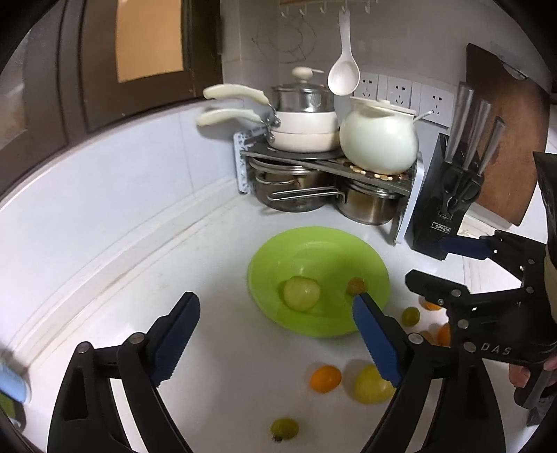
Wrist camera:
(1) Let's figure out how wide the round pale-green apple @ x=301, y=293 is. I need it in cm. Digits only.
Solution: 4.7
